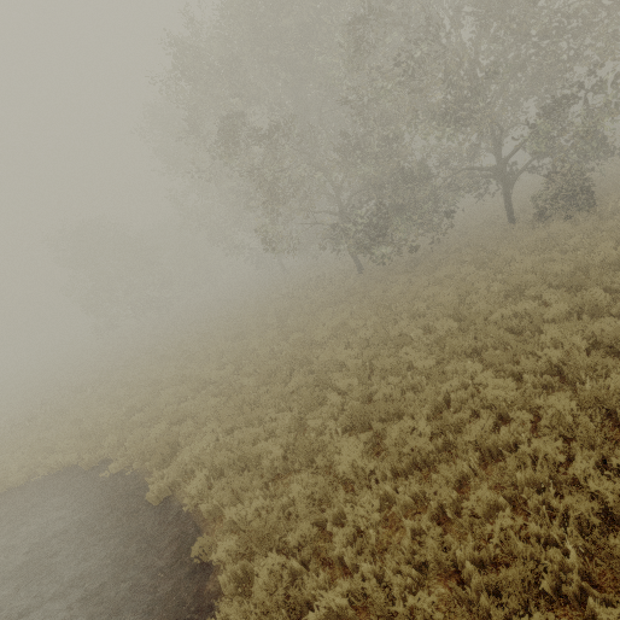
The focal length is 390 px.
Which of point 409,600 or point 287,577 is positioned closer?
point 409,600

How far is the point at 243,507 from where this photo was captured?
22.4 feet

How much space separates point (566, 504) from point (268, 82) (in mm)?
21992

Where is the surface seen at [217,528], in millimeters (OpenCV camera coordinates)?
(-1627, 3931, 7180)

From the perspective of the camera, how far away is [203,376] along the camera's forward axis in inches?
592

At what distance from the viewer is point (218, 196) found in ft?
103

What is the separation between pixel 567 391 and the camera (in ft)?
19.9

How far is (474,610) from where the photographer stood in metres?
3.94

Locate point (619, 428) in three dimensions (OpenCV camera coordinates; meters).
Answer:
(4.57, 1.75, 5.37)

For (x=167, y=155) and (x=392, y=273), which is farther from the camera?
(x=167, y=155)

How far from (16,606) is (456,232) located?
24.2m

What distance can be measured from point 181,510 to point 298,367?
531 centimetres

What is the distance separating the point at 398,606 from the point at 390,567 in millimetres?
582

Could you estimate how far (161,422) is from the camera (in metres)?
12.8

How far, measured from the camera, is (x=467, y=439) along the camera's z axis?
19.5ft

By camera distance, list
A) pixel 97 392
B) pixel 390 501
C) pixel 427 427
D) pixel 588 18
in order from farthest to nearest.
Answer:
pixel 97 392, pixel 588 18, pixel 427 427, pixel 390 501

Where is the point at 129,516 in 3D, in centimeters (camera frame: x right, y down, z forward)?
(-390, 451, 888)

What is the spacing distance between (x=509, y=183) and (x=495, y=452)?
16.7 m

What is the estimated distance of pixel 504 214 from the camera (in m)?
23.3

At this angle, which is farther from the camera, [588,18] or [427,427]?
[588,18]

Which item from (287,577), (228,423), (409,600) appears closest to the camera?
(409,600)

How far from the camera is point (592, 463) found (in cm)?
467
